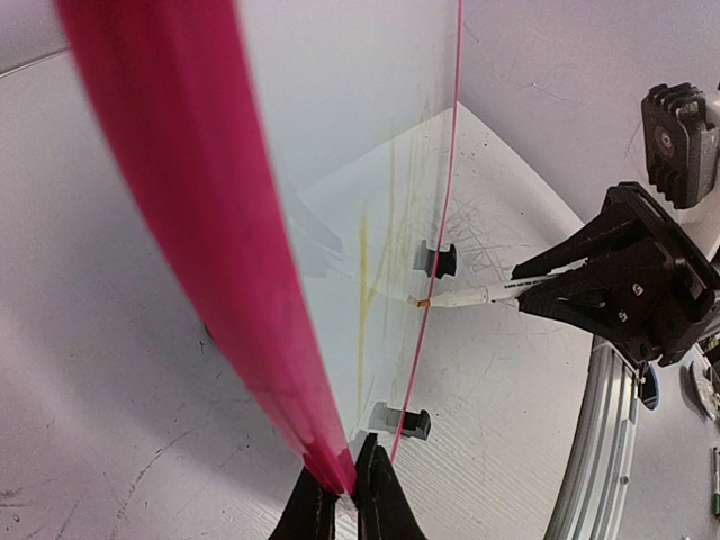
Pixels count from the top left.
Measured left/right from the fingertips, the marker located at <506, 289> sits 8cm right.
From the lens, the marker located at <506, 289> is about 19cm away.
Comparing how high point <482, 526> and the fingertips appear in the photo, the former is lower.
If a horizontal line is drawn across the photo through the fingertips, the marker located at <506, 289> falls above it.
